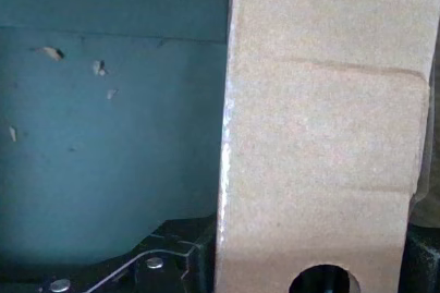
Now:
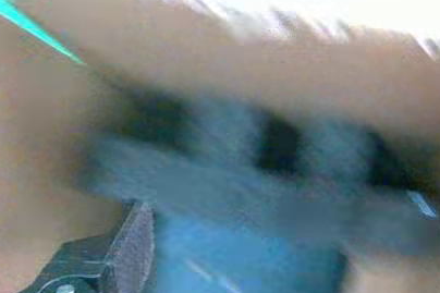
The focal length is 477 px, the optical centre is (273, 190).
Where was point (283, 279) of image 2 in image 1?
[146, 52]
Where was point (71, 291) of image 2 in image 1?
on the gripper
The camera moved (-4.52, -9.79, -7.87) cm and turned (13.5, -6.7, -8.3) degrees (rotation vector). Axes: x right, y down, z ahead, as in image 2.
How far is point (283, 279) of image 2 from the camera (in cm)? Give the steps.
In image 1: (146, 52)
Lens distortion: small
Without the rotation = (146, 52) rotated by (-13.5, 6.7, 8.3) degrees = (220, 158)
Shift in y = 158 − 279 = -121 px
Pixels from centre = 158 − 190 = -32 px
Depth = (focal length × move down − pixels from centre × move ahead) ÷ shift = (477 × (-9.79) − (-32) × (-7.87)) ÷ (-121) = (-4669.83 − 251.84) ÷ (-121) = -4921.67 ÷ (-121) = 40.7 cm
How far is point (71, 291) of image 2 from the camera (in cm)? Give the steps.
In image 1: it moves with the camera, so can't triangulate
Estimated depth ≈ 10.1 cm
